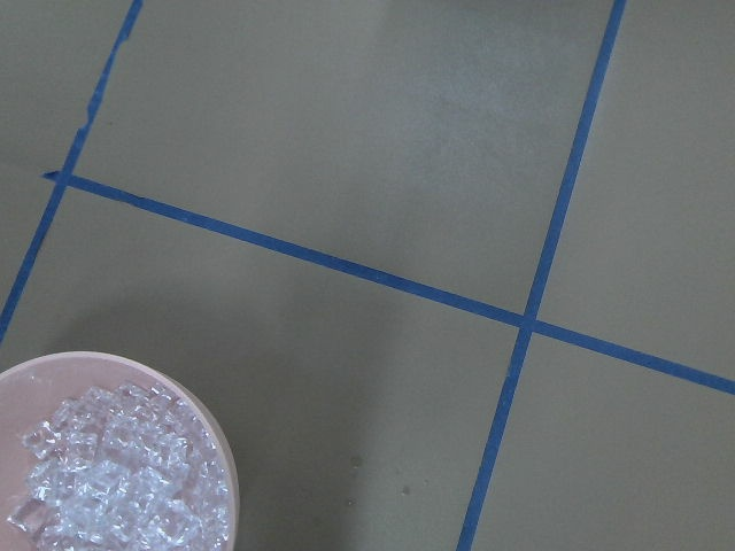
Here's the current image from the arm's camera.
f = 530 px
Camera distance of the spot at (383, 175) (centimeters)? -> Approximately 44.0 cm
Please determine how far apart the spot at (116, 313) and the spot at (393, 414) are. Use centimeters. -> Approximately 23.7 cm
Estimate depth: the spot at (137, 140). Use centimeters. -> Approximately 45.2 cm
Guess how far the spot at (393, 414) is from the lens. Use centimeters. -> Approximately 41.1 cm
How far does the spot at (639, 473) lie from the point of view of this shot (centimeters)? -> Approximately 39.8 cm
